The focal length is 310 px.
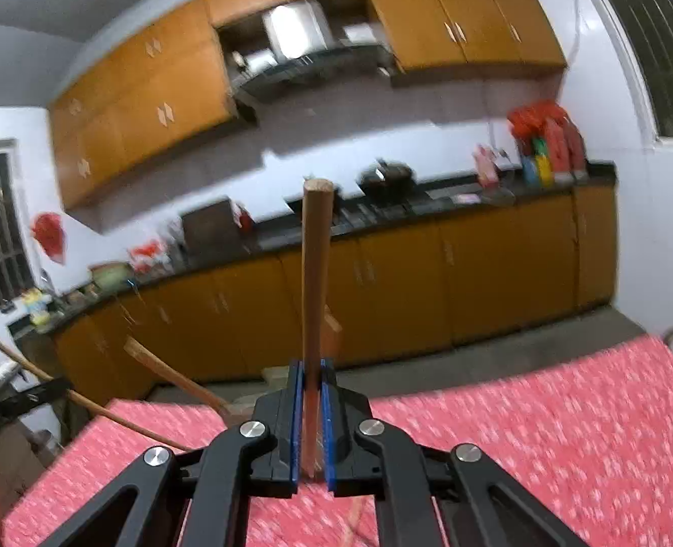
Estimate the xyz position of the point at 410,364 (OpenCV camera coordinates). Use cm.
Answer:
(38.9, 47.0, 154.5)

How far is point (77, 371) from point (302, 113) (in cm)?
199.8

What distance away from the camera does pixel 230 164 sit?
1.883 metres

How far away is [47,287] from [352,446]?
2.391m

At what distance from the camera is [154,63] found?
134.3 centimetres

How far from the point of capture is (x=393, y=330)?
1509 mm

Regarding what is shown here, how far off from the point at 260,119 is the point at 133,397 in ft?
6.379

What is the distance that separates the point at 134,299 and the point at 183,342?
1.335 ft

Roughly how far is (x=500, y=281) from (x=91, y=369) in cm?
221.2

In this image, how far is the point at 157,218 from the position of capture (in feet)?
6.638

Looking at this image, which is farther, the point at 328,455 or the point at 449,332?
the point at 449,332

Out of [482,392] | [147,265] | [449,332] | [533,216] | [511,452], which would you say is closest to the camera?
[511,452]

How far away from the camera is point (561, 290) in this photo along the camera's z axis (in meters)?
1.363

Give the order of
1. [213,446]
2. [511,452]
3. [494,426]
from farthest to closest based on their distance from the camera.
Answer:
[494,426] → [511,452] → [213,446]

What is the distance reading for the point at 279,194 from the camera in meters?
1.911

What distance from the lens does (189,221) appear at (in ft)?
6.396

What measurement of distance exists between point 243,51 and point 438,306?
1.969 m

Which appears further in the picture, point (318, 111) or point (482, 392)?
point (318, 111)

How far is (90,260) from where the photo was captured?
76.35 inches

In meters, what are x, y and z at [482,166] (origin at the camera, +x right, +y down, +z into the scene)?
(0.888, -0.646, 1.662)

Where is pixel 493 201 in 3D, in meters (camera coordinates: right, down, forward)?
(0.716, -0.332, 1.265)

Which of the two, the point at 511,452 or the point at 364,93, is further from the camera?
the point at 364,93

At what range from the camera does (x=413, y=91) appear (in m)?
1.658
